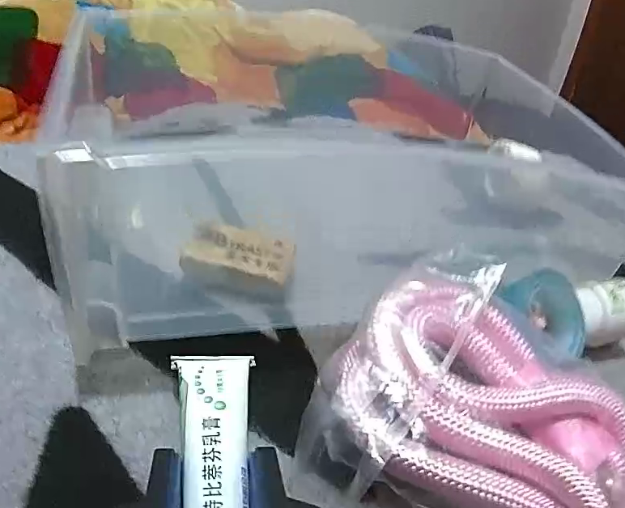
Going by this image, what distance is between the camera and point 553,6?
199.4cm

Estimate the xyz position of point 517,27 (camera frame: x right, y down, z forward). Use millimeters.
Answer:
(991, -1078, 2025)

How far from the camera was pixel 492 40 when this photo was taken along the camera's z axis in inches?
80.20

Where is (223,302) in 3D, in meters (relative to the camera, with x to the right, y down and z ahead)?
(-0.028, 0.015, 0.155)

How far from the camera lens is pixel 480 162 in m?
0.146

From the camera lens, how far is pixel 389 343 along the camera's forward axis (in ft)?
0.472

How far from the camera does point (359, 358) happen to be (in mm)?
141

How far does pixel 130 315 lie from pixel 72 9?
67.5 cm

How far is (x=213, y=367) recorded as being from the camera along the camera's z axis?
0.434ft

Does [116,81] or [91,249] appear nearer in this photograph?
[91,249]

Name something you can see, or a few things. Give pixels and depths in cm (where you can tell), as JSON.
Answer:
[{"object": "clear bin", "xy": [380, 207]}, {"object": "ointment tube", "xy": [214, 464], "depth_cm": 11.1}]

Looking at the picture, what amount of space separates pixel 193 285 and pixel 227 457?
54 mm

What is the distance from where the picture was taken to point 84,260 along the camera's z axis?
0.402ft

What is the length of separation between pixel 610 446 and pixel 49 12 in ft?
2.489

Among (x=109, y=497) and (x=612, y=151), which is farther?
(x=612, y=151)

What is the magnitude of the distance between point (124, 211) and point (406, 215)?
0.083 m

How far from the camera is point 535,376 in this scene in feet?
0.511
